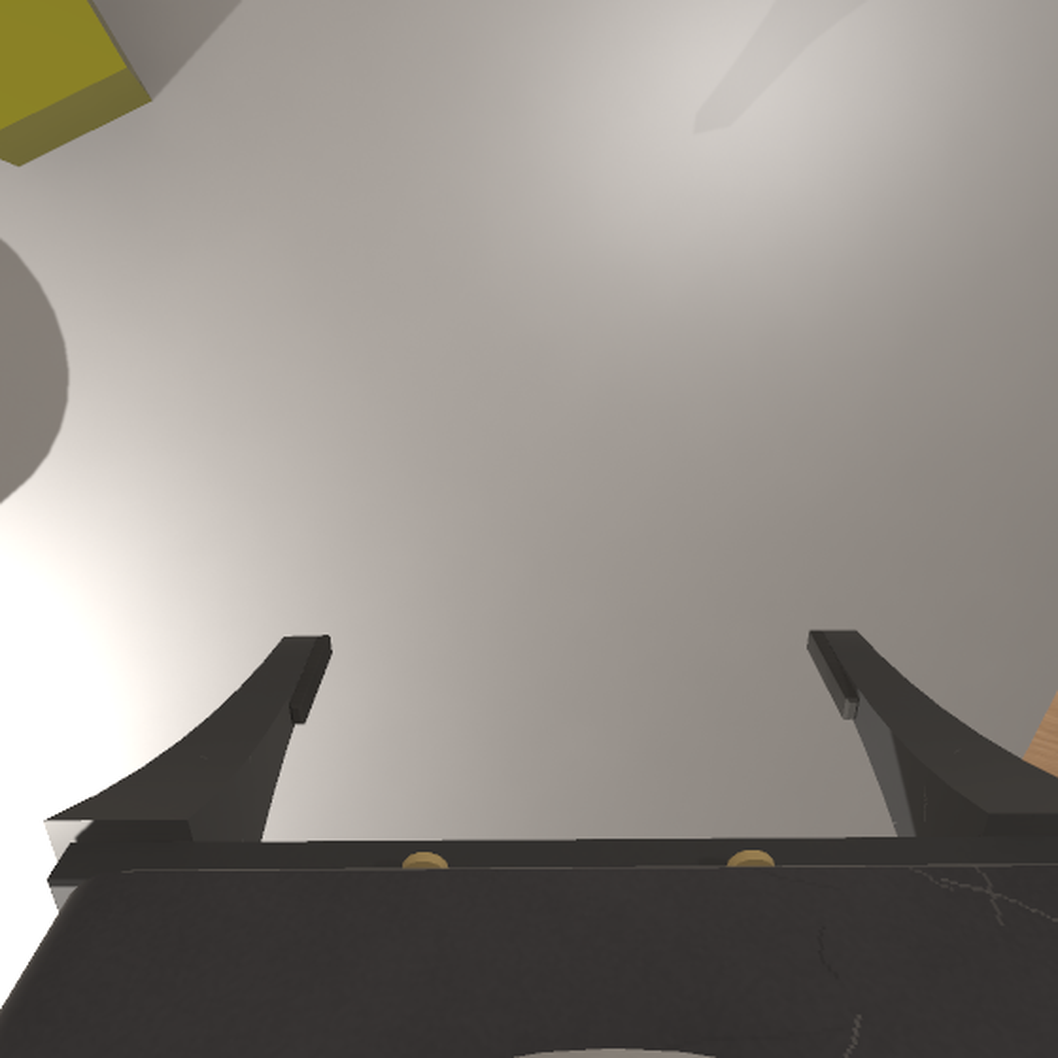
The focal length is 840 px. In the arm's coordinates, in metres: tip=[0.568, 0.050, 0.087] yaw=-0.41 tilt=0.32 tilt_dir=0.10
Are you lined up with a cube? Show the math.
Cube: pixel (59, 76)
Where the gripper would land: (457, 497)
Offset right in the image: about -0.080 m
Offset up in the image: about 0.101 m
Image right, in the arm's axes = (cos(yaw), sin(yaw)) = (cos(-0.41), sin(-0.41)) = (0.917, -0.399)
Image up, in the arm's axes = (-sin(yaw), cos(yaw)) = (0.399, 0.917)
Move = offset right * image right + offset up * image up = -0.080 * (0.917, -0.399) + 0.101 * (0.399, 0.917) = (-0.033, 0.125) m
Target = tip + move = (0.568, 0.050) + (-0.033, 0.125) = (0.535, 0.175) m
Length of the move = sqrt((-0.033)^2 + 0.125^2) = 0.129 m
Lined up (within 0.02 m)? 0.129 >= 0.02, so no
